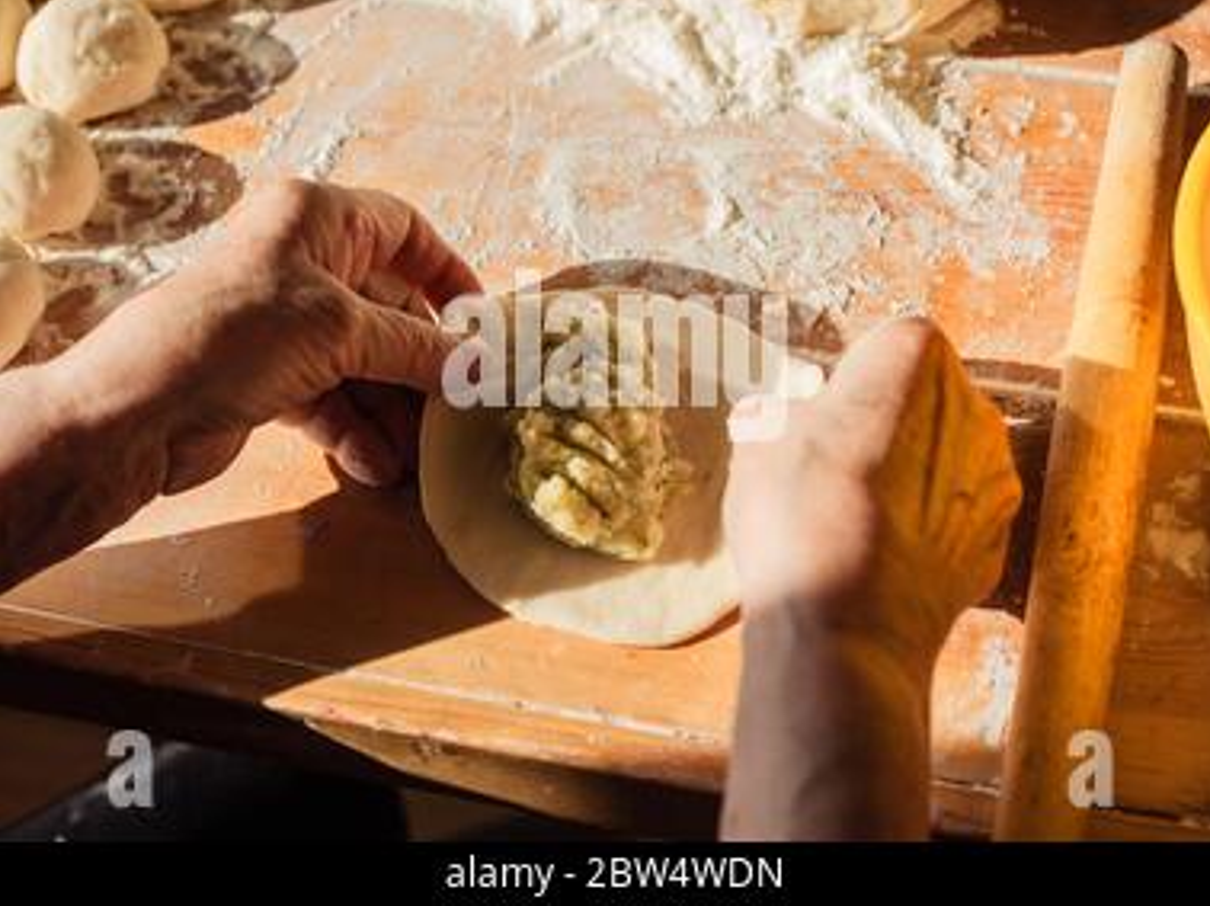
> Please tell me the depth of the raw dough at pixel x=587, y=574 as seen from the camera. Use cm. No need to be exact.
96 centimeters
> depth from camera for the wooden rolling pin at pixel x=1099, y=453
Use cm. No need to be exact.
89 centimeters
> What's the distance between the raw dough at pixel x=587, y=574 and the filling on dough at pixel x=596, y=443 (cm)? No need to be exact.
5 centimeters
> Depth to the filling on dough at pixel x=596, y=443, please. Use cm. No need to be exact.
95 centimeters
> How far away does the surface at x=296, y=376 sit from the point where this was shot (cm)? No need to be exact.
93 centimeters
